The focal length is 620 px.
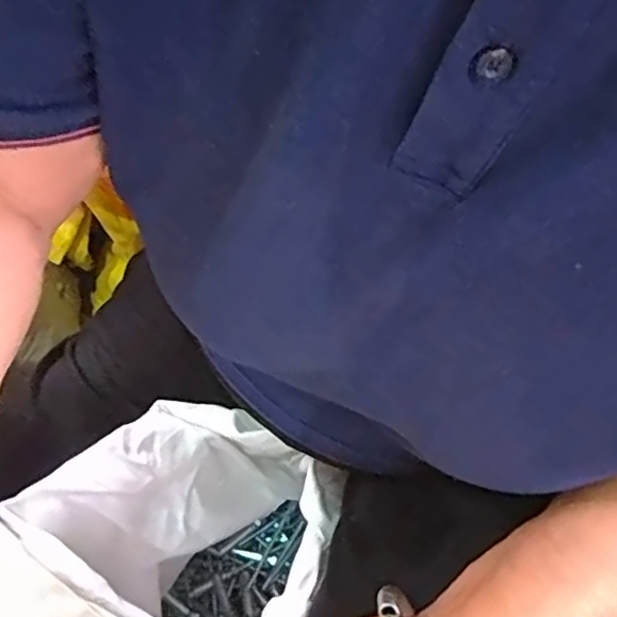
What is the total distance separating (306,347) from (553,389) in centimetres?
11.3

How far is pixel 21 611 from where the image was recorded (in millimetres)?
328

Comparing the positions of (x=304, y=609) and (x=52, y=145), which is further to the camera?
(x=304, y=609)

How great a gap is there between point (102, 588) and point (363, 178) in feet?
1.212

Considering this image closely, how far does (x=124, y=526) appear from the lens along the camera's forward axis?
0.493 metres

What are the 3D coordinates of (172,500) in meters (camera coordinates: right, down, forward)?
(-0.119, 0.168, 0.537)

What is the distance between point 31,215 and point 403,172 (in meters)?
0.186

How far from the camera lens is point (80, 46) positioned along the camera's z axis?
22.7 cm

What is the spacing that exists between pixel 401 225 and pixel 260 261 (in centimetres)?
7.0

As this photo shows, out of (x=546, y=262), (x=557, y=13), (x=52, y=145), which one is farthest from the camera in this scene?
(x=52, y=145)

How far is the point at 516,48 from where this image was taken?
178 millimetres

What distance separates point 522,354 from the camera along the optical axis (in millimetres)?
247

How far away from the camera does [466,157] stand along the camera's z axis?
0.206 metres

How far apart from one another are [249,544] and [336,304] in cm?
54.0

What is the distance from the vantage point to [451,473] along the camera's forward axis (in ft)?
1.060

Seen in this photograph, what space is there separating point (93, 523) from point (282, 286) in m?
0.324

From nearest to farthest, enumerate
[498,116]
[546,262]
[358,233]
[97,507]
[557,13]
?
1. [557,13]
2. [498,116]
3. [546,262]
4. [358,233]
5. [97,507]

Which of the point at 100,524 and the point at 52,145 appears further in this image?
the point at 100,524

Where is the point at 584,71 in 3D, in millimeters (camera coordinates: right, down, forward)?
(78, -67, 176)

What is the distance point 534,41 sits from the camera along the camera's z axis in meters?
0.175

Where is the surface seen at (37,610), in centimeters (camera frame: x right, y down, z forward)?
(-14.6, 16.3, 32.8)

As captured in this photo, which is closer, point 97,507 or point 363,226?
point 363,226

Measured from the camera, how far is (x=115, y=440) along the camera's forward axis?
1.663 ft
